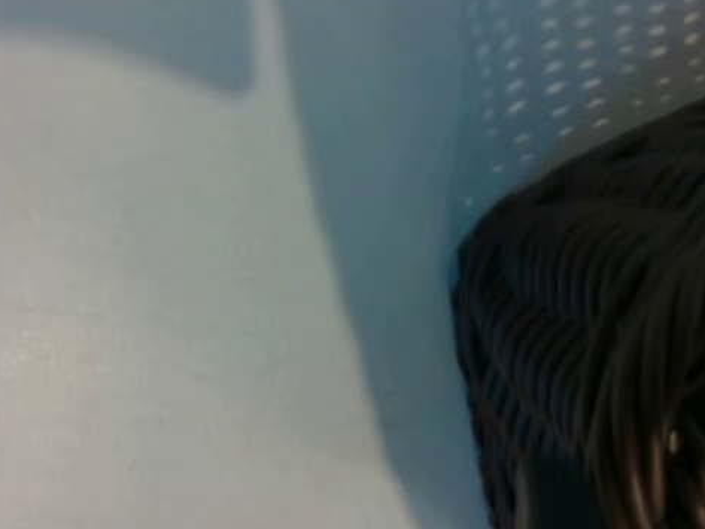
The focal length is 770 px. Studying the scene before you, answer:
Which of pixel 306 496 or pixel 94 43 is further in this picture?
pixel 306 496

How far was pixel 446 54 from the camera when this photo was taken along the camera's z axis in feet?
0.57

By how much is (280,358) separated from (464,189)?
61 mm

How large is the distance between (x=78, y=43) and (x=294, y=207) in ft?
0.19

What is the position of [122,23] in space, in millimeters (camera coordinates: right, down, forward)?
(-44, -46, 148)

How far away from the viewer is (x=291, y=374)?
19.0 centimetres

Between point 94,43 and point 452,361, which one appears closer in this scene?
point 94,43

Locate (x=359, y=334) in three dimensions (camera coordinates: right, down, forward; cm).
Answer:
(0.2, 1.7, 19.3)

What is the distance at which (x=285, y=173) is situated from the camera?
17.2 cm

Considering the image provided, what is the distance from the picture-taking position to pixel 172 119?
159 mm

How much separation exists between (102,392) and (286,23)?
0.297ft

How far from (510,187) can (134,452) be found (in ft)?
0.36

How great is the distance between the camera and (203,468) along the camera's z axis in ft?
0.62

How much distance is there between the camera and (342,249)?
0.602ft

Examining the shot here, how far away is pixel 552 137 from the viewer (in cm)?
19.3

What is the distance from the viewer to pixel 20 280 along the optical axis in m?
0.16

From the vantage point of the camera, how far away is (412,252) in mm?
191

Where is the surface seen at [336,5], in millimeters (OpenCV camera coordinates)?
(-3, -54, 160)

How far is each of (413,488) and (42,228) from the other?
119 mm
